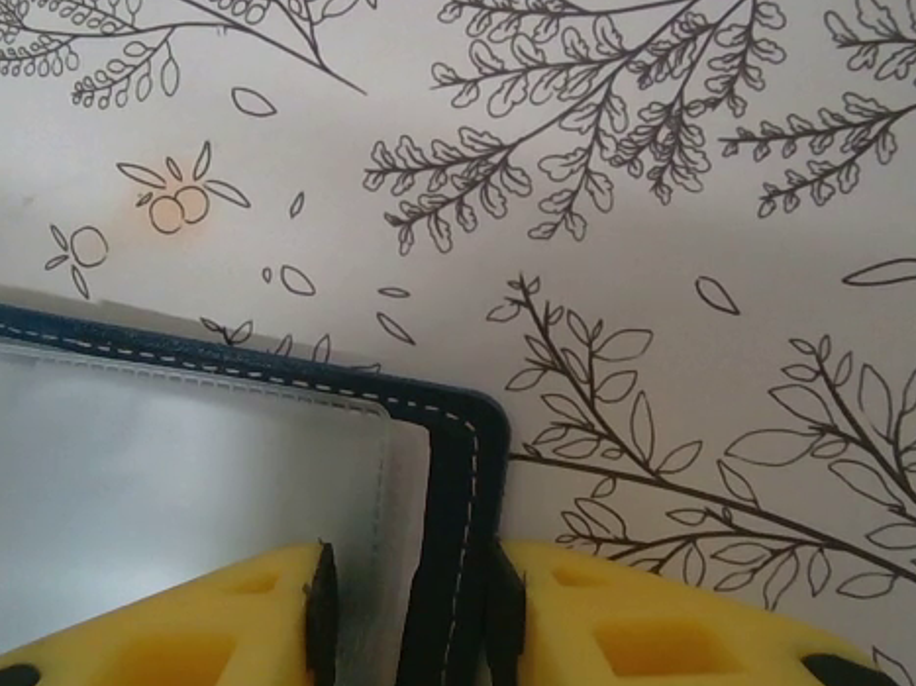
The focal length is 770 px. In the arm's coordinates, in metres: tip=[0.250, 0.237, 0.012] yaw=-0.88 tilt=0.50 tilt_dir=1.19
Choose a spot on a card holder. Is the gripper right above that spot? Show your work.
Card holder: at (126, 481)
Spot straight below the gripper: (415, 575)
Gap right in the image ≈ -0.038 m
Gap up in the image ≈ 0.011 m
Image right, in the arm's axes = (cos(yaw), sin(yaw)) = (cos(-0.88), sin(-0.88)) = (0.637, -0.771)
Image up, in the arm's axes = (-sin(yaw), cos(yaw)) = (0.771, 0.637)
Move = gap right · image right + gap up · image up = -0.038 · (0.637, -0.771) + 0.011 · (0.771, 0.637) = (-0.016, 0.036) m
Target = tip + move = (0.250, 0.237) + (-0.016, 0.036) = (0.234, 0.273) m
Length of the move = √((-0.016)² + 0.036²) = 0.039 m
Lined up (within 0.02 m)? 0.039 ≥ 0.02, so no
